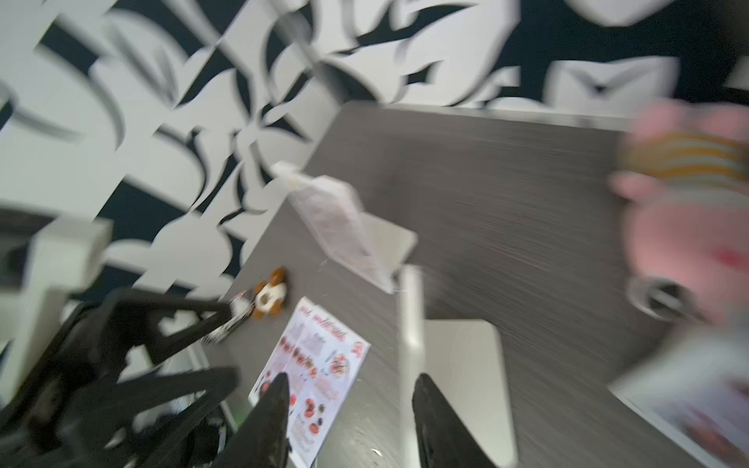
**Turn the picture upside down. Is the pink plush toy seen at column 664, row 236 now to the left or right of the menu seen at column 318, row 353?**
Left.

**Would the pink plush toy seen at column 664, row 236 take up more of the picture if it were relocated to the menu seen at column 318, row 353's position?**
No.

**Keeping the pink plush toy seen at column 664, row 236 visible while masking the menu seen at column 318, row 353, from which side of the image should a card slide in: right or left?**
Left.

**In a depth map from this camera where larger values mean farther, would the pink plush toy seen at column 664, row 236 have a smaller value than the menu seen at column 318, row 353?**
Yes.

